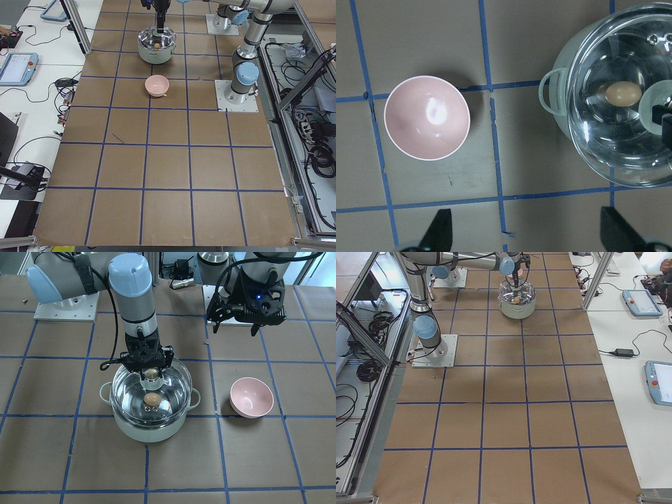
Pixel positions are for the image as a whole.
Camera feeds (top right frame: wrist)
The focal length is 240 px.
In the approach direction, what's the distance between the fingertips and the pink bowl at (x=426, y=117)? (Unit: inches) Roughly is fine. 13 inches more.
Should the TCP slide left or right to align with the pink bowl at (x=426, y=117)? Left for the pink bowl at (x=426, y=117).
